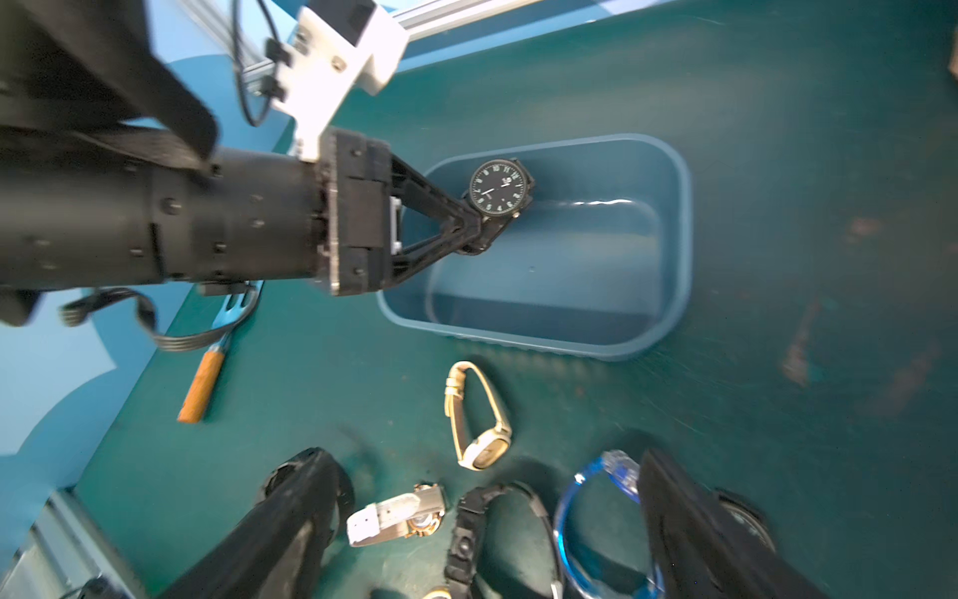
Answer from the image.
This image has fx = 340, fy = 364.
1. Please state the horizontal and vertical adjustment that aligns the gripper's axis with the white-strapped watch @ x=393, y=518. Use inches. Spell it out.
left by two inches / down by six inches
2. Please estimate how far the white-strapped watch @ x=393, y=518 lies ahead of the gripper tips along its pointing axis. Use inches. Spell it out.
three inches
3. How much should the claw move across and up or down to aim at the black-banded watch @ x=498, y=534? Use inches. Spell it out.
right by one inch / down by seven inches
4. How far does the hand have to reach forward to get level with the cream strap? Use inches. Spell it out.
six inches
